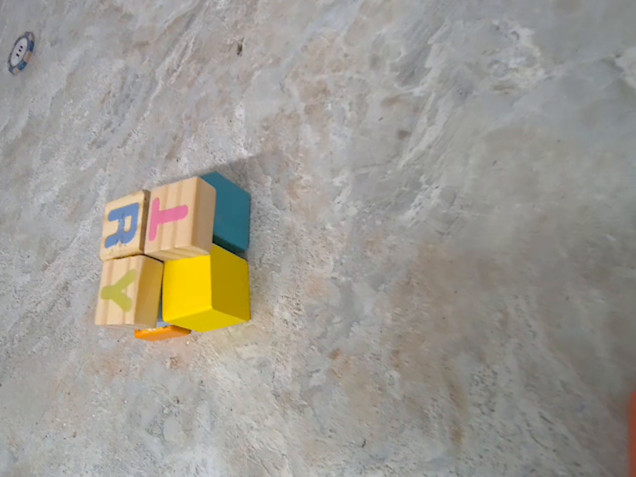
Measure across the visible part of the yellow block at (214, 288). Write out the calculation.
Actual size ~ 4.0 cm
Opposite edges: (162, 290), (248, 287)
Size in pixels = sqrt((248 - 162)**2 + (290 - 287)**2) = 86 px
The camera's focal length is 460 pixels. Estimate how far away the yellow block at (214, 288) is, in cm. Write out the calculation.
Depth = focal length * actual size / size in pixels = 460 * 4.0 / 86 = 21.4 cm
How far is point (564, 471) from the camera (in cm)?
14.3
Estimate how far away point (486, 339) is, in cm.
16.4
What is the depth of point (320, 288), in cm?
20.5
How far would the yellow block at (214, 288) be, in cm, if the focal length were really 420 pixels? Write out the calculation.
Depth = focal length * actual size / size in pixels = 420 * 4.0 / 86 = 19.5 cm
